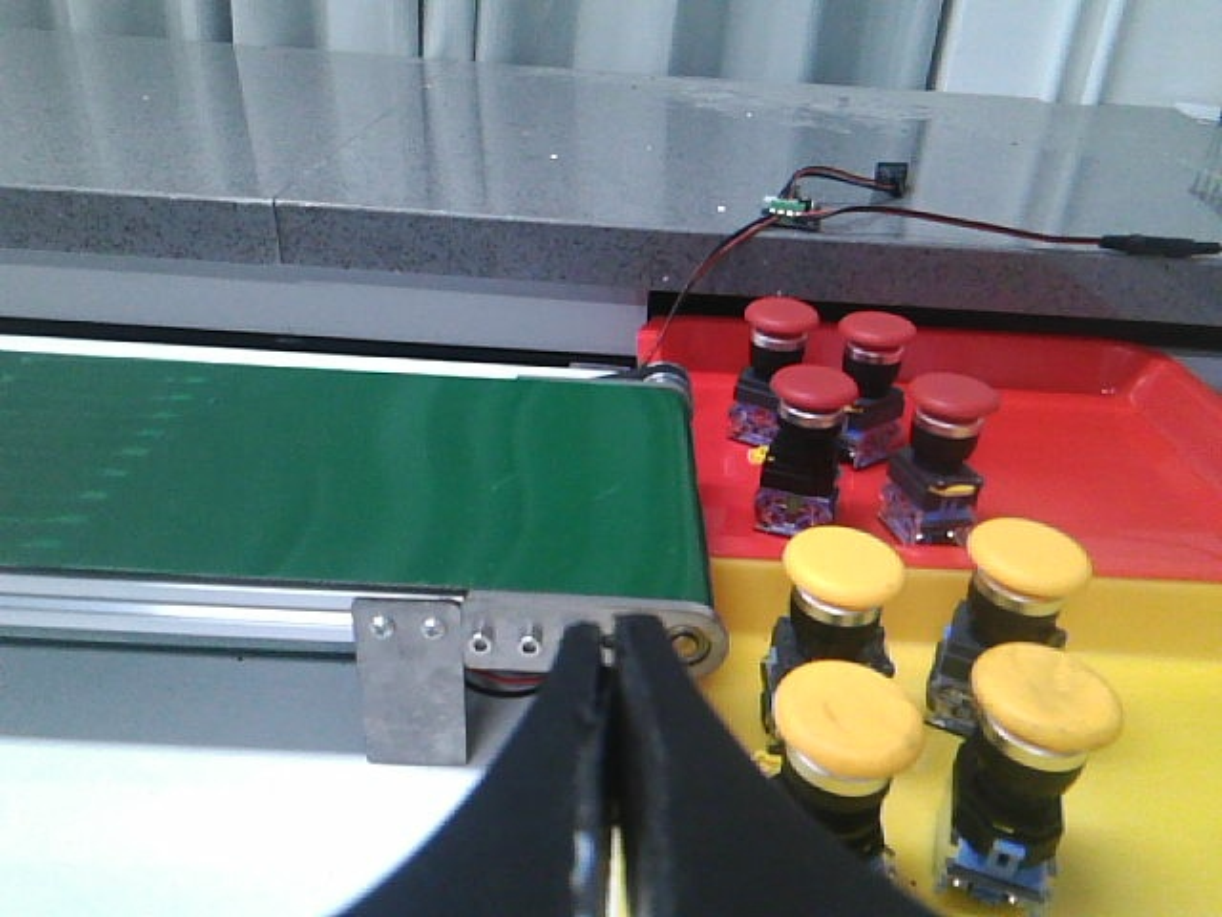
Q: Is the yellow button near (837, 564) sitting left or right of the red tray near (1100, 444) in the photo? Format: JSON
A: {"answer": "left"}
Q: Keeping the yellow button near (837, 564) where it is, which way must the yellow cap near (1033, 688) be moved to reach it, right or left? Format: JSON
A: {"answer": "left"}
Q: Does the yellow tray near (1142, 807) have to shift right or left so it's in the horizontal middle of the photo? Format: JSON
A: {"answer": "left"}
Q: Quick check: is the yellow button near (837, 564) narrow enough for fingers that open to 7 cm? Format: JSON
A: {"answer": true}
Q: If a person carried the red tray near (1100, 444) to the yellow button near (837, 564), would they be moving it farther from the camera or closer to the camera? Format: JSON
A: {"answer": "closer"}
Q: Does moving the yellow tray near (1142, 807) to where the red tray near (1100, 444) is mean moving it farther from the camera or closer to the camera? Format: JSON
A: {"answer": "farther"}
